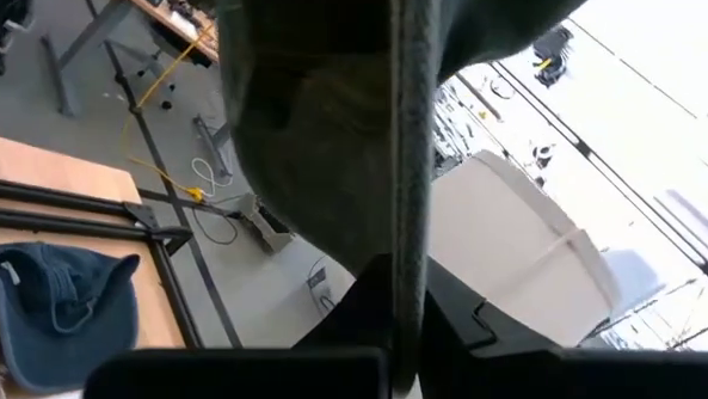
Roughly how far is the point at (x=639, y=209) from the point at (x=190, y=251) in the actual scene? 3.39 m
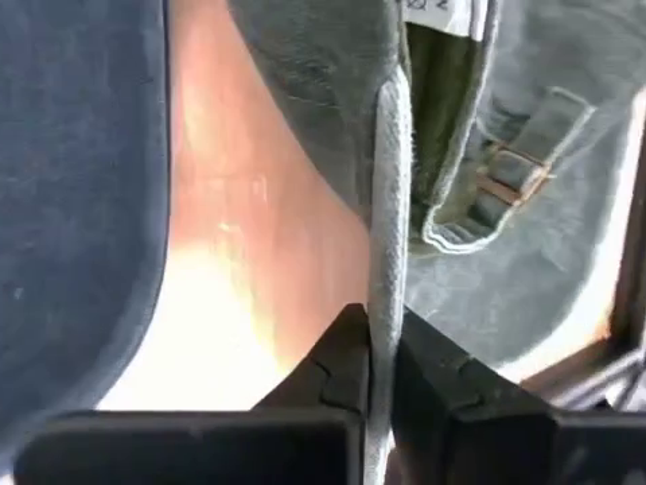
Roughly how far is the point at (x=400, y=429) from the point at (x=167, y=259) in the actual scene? 0.08 m
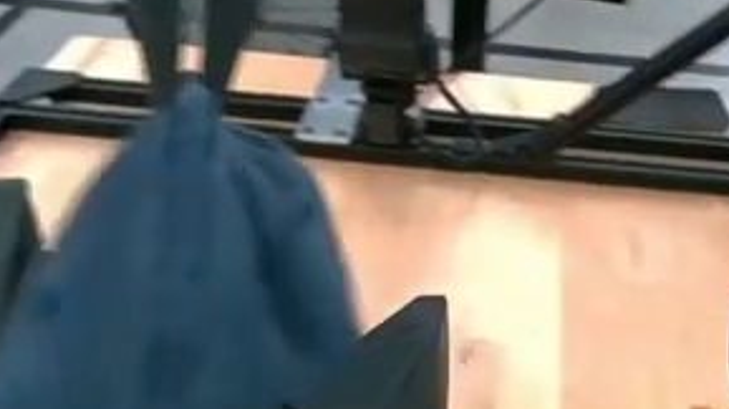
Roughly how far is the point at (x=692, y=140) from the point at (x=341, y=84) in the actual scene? 0.37 m
